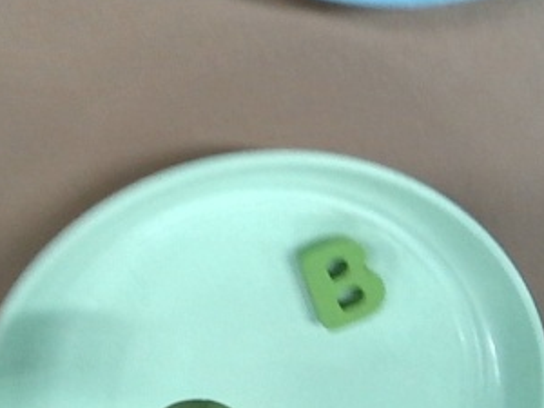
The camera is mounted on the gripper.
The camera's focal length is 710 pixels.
the small green letter at pixel column 345, row 289 measured width (mm): 21
the small green letter at pixel column 345, row 289 overall length (mm): 29
camera range to the small green letter at pixel column 345, row 289 (mm): 238
